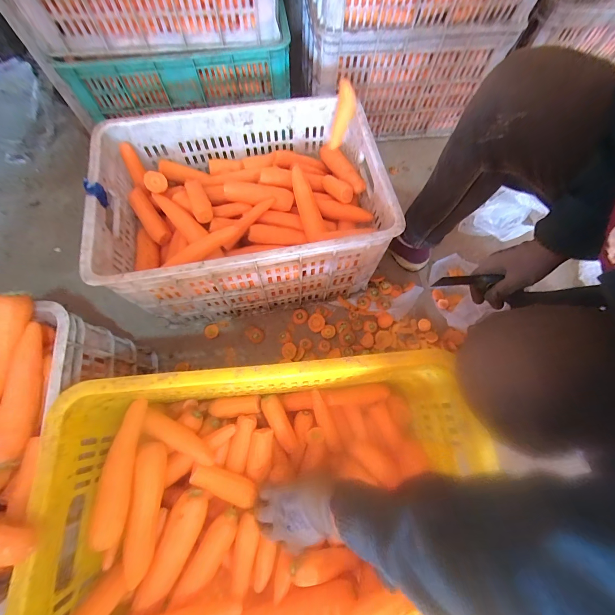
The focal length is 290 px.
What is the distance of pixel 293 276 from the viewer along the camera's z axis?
1.836 ft

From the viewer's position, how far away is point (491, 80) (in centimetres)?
36.6

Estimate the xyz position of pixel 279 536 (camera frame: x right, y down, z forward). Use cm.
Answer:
(-3.8, 31.3, 39.1)

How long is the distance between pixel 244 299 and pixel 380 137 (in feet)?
2.343

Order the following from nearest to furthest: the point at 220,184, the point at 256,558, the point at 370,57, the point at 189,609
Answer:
the point at 189,609
the point at 256,558
the point at 220,184
the point at 370,57

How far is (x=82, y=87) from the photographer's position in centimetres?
71.9

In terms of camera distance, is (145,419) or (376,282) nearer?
(145,419)

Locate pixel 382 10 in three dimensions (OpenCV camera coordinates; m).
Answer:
(0.166, -0.657, 0.631)

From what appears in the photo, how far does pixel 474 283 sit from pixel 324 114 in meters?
0.472

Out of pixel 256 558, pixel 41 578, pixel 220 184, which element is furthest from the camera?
pixel 220 184

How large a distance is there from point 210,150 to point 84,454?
0.629 meters

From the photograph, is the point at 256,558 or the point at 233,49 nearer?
the point at 256,558

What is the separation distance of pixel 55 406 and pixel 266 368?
0.859ft

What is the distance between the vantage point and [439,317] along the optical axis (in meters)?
0.713

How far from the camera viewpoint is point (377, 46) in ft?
2.261

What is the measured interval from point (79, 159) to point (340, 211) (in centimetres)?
101.1

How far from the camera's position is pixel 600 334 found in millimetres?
225

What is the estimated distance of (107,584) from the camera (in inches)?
14.35

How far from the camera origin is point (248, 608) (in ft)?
1.313

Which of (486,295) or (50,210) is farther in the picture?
(50,210)

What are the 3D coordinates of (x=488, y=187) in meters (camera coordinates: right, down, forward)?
(0.309, -0.204, 0.487)

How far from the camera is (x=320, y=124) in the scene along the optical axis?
0.636m

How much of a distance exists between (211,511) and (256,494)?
0.073 m
